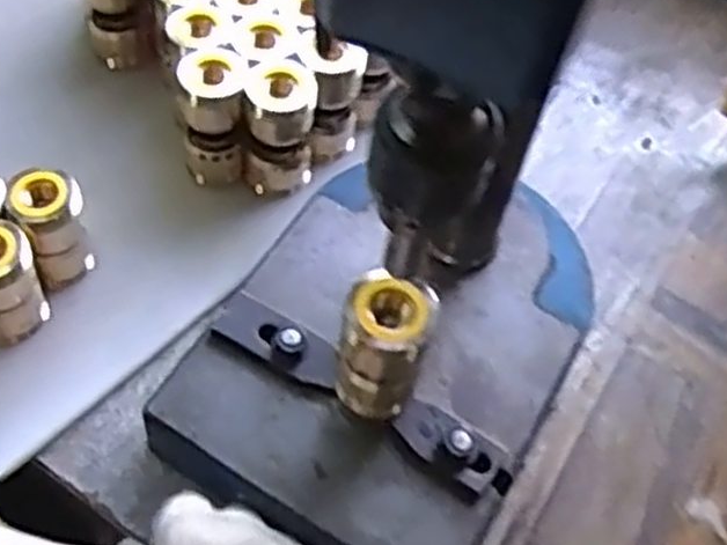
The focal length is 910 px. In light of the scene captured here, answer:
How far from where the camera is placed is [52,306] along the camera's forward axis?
545 mm

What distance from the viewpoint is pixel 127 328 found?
1.771 feet

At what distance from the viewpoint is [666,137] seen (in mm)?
675

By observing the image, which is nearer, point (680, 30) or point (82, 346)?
point (82, 346)

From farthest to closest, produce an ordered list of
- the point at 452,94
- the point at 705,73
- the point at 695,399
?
1. the point at 705,73
2. the point at 695,399
3. the point at 452,94

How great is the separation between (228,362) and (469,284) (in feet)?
0.472

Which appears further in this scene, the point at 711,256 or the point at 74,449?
the point at 711,256

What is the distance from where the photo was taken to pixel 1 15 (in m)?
0.666

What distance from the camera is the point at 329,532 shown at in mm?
445

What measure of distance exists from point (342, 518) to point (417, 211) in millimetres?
192

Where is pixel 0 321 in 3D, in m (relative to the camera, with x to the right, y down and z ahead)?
(-0.207, 0.028, 0.504)

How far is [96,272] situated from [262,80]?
15.8cm

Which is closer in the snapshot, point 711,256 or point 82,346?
point 82,346

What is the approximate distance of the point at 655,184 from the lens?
2.130 feet

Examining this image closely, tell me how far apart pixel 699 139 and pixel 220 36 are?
35.1 cm

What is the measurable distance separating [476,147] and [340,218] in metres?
0.248

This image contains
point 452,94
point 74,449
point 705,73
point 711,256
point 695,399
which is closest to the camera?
point 452,94

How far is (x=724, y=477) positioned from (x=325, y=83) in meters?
0.314

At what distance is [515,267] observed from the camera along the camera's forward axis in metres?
0.539

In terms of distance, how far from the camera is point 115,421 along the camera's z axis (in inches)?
20.23

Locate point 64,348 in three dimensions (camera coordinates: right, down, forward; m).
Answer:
(-0.178, 0.046, 0.532)

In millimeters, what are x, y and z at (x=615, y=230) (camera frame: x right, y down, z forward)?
(162, -29, 621)

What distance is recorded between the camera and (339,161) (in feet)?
2.020
